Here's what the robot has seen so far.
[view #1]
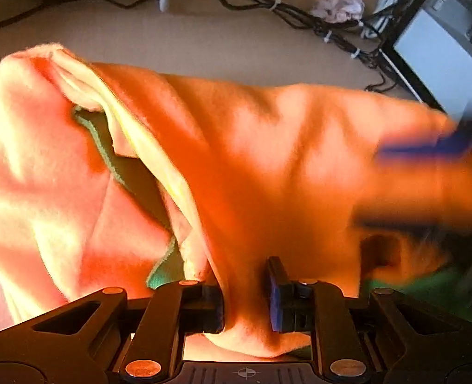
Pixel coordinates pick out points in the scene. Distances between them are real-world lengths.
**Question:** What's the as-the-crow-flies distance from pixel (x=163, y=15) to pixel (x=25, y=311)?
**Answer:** 31.4 cm

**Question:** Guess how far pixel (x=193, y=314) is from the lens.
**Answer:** 9.3 cm

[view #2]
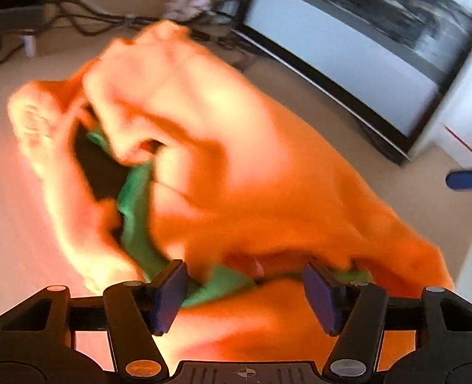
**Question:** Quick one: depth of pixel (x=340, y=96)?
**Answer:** 46.2 cm

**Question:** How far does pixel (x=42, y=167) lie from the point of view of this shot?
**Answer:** 22.7 cm

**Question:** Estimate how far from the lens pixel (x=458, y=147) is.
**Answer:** 50.1 cm

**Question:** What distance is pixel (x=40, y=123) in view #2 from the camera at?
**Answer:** 23.4 cm

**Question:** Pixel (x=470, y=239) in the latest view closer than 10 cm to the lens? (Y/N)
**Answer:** N

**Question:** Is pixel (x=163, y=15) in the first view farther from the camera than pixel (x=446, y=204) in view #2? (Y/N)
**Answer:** N

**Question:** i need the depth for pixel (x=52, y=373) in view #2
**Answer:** 5.3 cm

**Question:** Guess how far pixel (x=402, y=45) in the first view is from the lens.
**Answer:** 43.7 cm

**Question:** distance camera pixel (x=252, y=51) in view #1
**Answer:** 34.7 cm

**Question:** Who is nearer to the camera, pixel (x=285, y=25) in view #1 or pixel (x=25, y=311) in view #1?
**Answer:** pixel (x=25, y=311) in view #1

